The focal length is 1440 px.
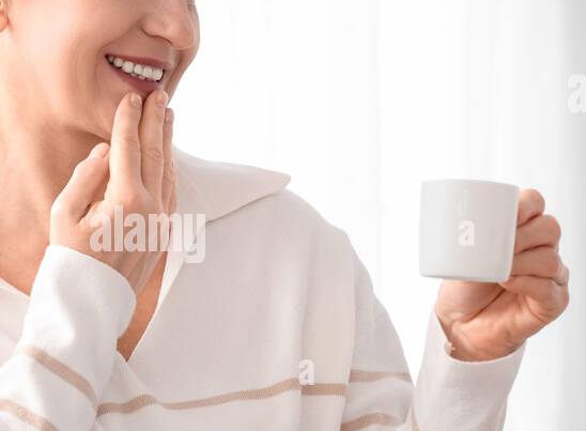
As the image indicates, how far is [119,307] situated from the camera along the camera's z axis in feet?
3.98

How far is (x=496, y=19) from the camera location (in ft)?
10.1

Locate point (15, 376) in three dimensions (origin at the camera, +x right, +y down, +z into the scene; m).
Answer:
(-0.23, 0.13, 1.16)

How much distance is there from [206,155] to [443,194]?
1.81 m

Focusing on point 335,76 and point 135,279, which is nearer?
point 135,279

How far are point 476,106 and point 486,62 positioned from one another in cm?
9

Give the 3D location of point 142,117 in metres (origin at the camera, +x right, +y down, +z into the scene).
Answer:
(-0.13, -0.09, 1.29)

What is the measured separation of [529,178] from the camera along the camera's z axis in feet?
10.1

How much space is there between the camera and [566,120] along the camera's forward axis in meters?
3.08

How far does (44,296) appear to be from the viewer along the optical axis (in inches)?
46.9

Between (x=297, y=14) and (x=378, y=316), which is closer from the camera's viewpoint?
(x=378, y=316)

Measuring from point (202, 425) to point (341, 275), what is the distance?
22cm

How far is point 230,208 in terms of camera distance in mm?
1416

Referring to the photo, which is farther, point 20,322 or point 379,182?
point 379,182

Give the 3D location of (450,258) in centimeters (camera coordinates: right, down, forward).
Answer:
(12, 3, 112)

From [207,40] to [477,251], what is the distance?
1.84 meters

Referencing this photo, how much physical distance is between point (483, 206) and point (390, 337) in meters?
0.35

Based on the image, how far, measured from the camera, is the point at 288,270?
1.40 meters

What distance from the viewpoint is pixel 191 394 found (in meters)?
1.31

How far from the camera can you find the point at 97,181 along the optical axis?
1.25m

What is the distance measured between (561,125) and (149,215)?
198 centimetres
